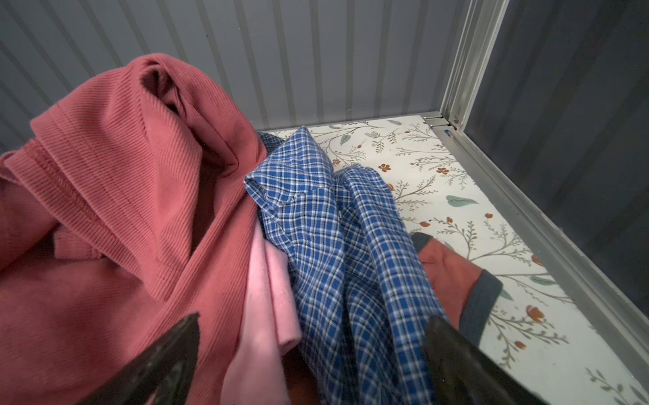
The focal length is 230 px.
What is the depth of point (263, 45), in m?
0.377
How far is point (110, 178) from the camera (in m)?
0.139
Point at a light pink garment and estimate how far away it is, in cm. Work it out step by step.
Location: (271, 333)
Edge pixels: (243, 313), (298, 322)
Span in pixels = √((298 − 243)² + (322 − 313)²) = 56 px
Actual span ≈ 2.9 cm
Distance from the camera = focal length × actual span / span in pixels = 230 × 2.9 / 56 = 11.9 cm
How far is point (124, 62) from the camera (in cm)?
38.7
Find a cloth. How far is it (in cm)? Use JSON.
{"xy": [366, 301], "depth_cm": 12.5}
